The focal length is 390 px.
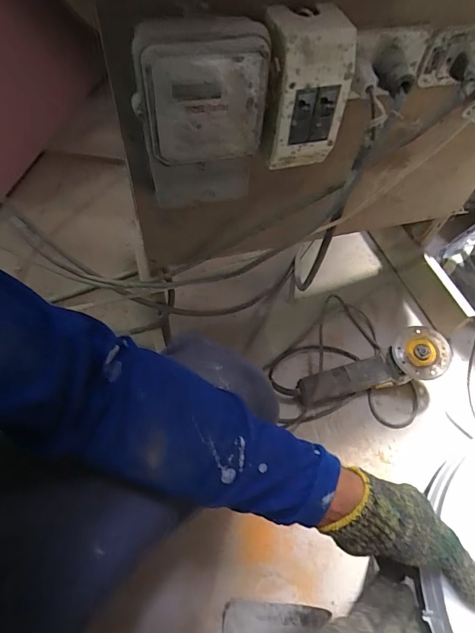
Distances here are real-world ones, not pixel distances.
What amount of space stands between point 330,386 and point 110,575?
0.50 meters

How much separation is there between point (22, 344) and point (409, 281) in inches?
33.41

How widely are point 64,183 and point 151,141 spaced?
1.00 metres

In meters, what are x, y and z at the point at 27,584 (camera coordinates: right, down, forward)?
(-0.158, 0.202, 0.291)

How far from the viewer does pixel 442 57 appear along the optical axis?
449mm

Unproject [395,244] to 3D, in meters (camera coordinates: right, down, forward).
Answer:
(0.384, -0.174, 0.940)

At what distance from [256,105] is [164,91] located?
0.09 metres

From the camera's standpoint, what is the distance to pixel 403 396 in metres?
0.77

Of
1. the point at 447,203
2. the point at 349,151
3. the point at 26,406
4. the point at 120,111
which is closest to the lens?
the point at 26,406

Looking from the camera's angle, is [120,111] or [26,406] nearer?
[26,406]

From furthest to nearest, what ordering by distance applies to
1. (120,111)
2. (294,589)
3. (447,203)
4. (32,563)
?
(447,203), (294,589), (120,111), (32,563)

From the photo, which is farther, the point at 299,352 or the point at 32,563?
the point at 299,352

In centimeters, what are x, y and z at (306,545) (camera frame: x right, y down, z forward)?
(11.4, 37.5, 63.4)

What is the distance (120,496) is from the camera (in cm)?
33.8

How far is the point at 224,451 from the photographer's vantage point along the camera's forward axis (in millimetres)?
303

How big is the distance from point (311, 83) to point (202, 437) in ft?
1.08

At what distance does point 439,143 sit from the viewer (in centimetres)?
48.3

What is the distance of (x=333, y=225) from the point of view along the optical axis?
0.53 meters

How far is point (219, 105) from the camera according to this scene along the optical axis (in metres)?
0.37

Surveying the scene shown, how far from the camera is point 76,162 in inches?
48.19

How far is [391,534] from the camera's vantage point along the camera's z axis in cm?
31.4

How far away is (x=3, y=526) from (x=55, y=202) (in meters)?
1.15

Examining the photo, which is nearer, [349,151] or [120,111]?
[120,111]
